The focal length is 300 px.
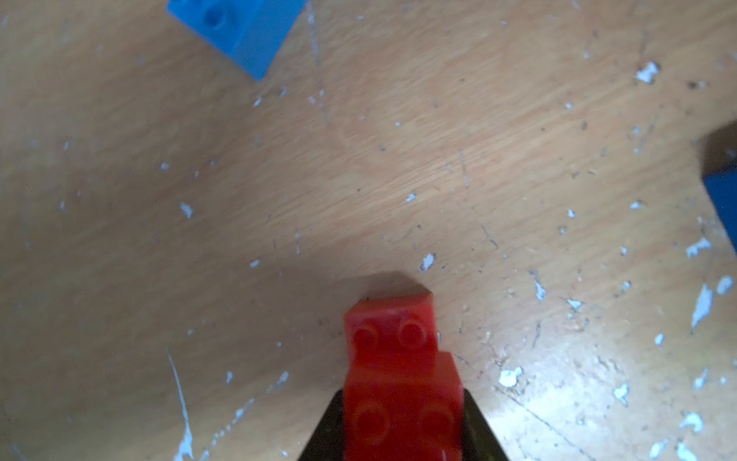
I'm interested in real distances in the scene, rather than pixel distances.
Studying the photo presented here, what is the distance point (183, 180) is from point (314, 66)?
72 mm

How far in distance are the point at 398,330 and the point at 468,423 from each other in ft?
0.102

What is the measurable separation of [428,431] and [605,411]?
83 millimetres

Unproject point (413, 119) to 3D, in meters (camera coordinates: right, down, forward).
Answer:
(0.018, -0.041, 0.116)

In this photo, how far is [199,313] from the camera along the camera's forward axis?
0.446ft

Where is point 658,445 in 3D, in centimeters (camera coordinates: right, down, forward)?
(11.0, 7.6, 10.1)

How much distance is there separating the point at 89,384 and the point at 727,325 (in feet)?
0.869

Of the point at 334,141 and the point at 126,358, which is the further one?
the point at 126,358

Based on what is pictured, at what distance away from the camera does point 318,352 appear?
0.413ft

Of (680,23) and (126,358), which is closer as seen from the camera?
(680,23)

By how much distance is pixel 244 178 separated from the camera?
13.0 cm

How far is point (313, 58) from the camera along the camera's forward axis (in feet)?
0.404

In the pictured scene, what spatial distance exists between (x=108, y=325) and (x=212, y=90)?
0.109 meters

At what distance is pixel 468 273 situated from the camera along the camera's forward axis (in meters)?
0.113

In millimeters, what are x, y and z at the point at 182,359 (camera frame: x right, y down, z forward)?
(-81, 53, 138)

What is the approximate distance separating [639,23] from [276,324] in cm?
17.7

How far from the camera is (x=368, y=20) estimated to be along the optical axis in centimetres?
11.9

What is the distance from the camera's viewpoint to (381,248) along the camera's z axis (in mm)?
120

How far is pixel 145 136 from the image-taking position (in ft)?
0.455

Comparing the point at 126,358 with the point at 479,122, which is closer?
the point at 479,122

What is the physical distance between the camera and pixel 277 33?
0.396ft
